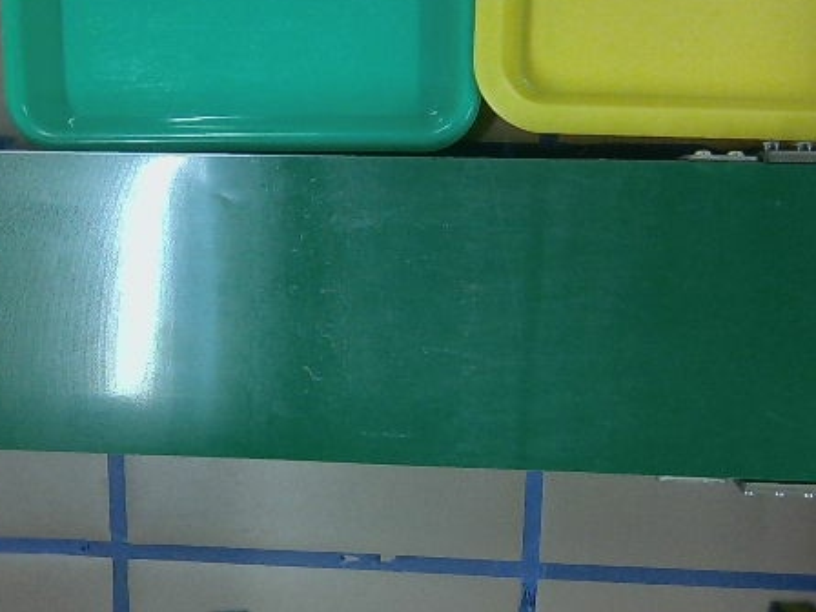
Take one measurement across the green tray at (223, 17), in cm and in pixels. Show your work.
Physical span ≈ 24.8 cm
Opposite edges: (2, 17), (472, 17)
Span in the image = 472 - 2 = 470 px
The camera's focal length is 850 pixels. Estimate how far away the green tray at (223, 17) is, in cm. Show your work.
Depth = focal length × physical span / span in the image = 850 × 24.8 / 470 = 44.9 cm
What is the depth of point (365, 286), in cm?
40.9
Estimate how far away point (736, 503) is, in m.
0.482
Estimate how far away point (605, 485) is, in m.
0.485
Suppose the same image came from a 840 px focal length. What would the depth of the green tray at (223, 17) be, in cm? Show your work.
Depth = focal length × physical span / span in the image = 840 × 24.8 / 470 = 44.3 cm
